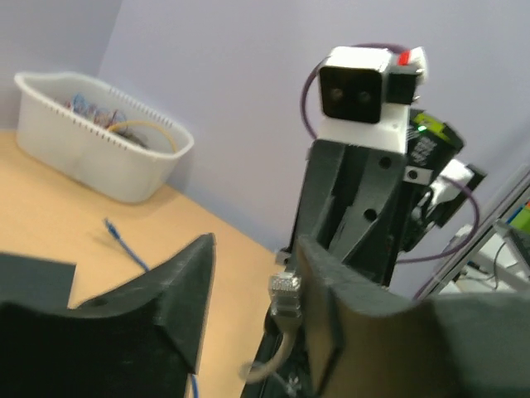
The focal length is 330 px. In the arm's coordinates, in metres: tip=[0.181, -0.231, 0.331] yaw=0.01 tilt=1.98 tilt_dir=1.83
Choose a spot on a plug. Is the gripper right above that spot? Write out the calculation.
Plug: pixel (284, 292)
Spot straight below the gripper: below the image
Offset right in the image ~ 0.018 m
Offset up in the image ~ -0.020 m (measured parallel to the ground, though from here the point appears above the landing spot)
Image right, in the arm's axes = (cos(yaw), sin(yaw)) = (cos(0.01), sin(0.01)) = (1.000, 0.010)
Image up, in the arm's axes = (-sin(yaw), cos(yaw)) = (-0.010, 1.000)
Move = offset right * image right + offset up * image up = 0.018 * (1.000, 0.010) + (-0.020) * (-0.010, 1.000) = (0.018, -0.020) m
Goal = tip + move = (0.181, -0.231) + (0.018, -0.020) = (0.199, -0.251) m
Length of the move = sqrt(0.018**2 + (-0.020)**2) = 0.027 m
Lined up (within 0.02 m)? 0.027 >= 0.02, so no
